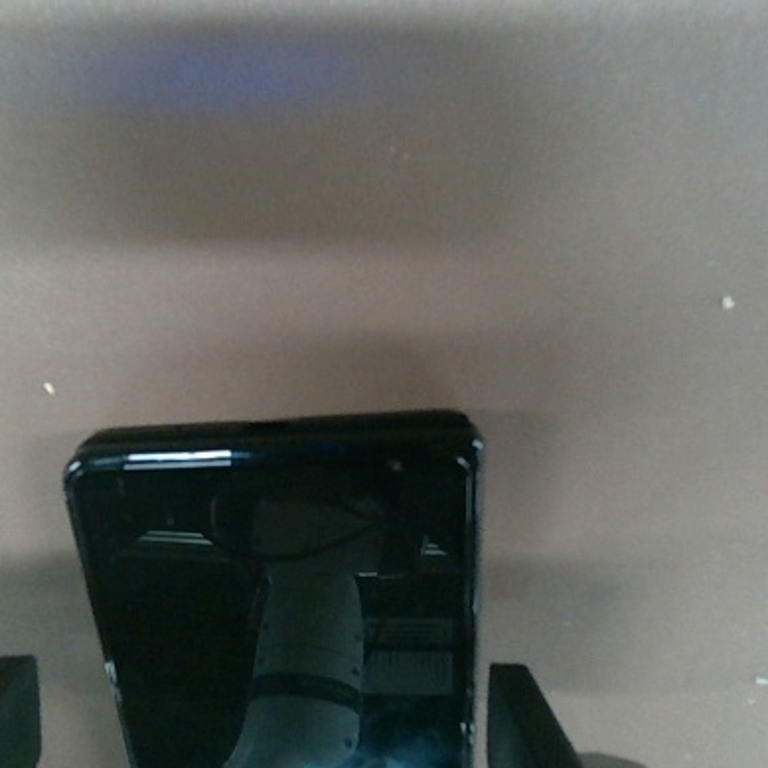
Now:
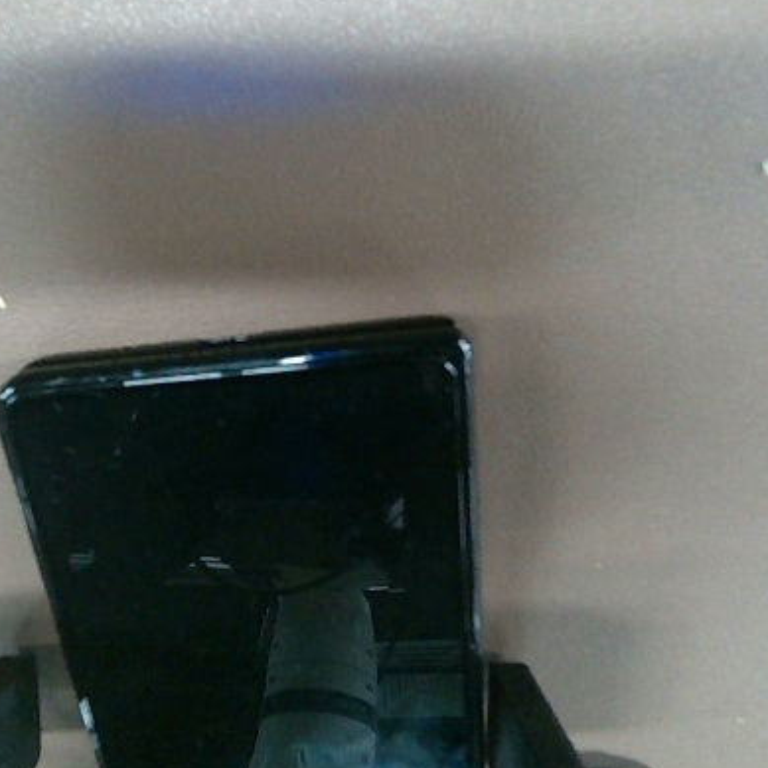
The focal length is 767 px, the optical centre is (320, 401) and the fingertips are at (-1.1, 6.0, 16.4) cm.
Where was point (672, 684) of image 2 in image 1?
[658, 651]
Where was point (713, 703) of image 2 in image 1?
[699, 673]
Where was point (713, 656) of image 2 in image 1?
[699, 628]
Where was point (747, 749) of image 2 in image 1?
[733, 720]
